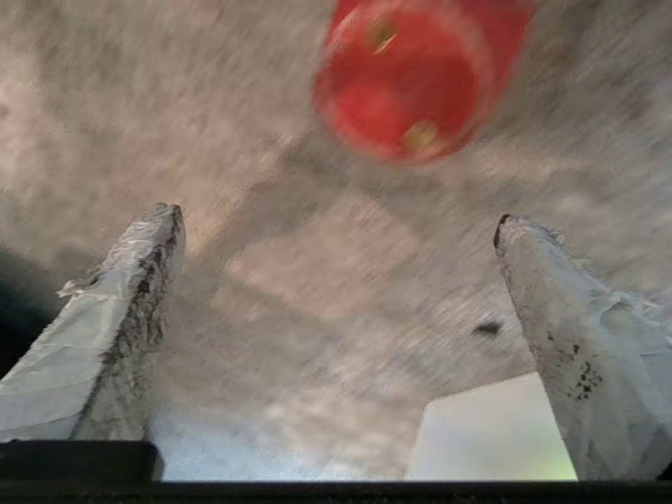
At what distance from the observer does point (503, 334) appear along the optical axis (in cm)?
24.7

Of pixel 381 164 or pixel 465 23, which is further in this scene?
pixel 381 164

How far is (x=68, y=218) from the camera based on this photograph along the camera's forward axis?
0.282 meters

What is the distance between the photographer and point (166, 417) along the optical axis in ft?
1.568

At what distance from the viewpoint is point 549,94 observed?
0.526 ft

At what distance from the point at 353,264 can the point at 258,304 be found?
0.264 ft

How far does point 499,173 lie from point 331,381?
0.666 feet

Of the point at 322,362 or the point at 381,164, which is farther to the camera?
the point at 322,362

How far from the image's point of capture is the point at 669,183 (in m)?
0.171

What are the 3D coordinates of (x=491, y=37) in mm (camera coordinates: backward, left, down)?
(-111, -37, -51)

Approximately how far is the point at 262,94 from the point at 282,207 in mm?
59

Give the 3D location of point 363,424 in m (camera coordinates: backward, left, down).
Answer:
(-0.358, -0.021, 0.137)

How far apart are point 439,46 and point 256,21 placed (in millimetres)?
86

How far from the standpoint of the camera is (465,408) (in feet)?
0.948

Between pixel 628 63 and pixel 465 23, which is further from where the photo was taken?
pixel 628 63

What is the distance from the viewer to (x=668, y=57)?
14.5cm

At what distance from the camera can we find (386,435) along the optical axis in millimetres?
360
